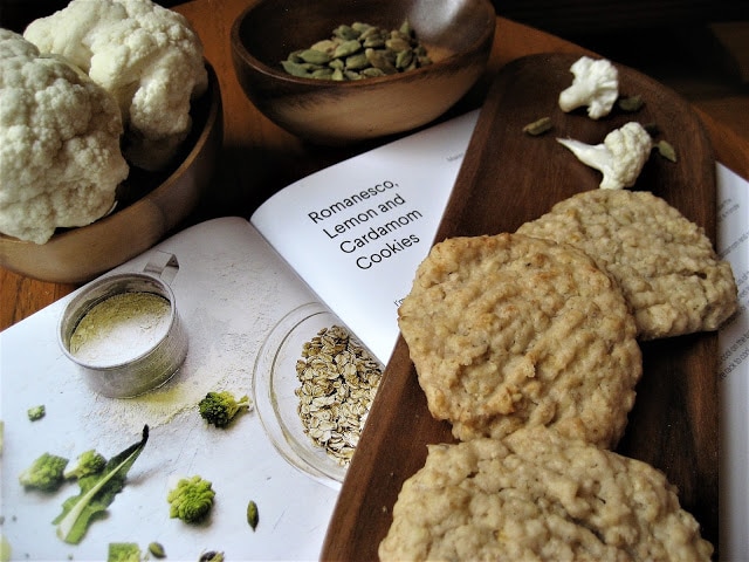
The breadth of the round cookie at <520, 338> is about 0.070 metres.
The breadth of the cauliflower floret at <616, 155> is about 0.029 metres.
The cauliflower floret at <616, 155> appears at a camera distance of 0.387 metres.
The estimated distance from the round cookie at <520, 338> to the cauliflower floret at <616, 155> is 0.105 metres.
